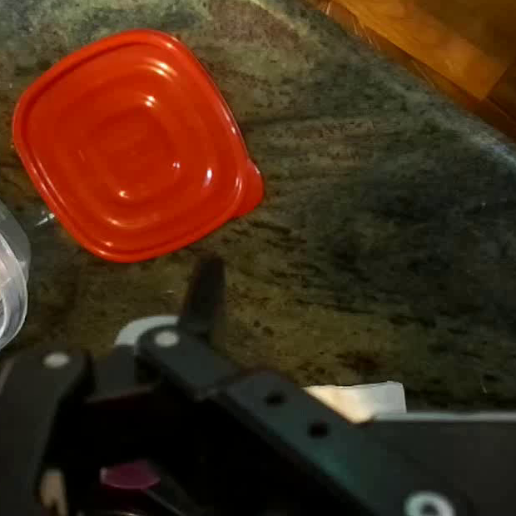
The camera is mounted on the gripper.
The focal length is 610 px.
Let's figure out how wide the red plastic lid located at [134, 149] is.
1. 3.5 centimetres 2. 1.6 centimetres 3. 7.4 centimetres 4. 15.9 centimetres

4

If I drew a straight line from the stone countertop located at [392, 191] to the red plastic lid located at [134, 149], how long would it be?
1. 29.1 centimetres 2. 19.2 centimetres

2

